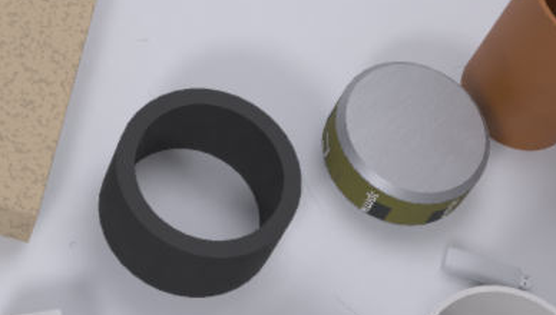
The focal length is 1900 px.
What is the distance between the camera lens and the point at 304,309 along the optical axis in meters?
0.97

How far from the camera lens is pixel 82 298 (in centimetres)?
94.1

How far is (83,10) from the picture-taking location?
98.3 centimetres

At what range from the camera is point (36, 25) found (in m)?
0.97

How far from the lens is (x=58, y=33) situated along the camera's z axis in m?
0.97

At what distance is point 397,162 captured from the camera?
986 millimetres

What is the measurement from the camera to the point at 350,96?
99.7 cm

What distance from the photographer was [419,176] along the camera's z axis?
0.98 meters
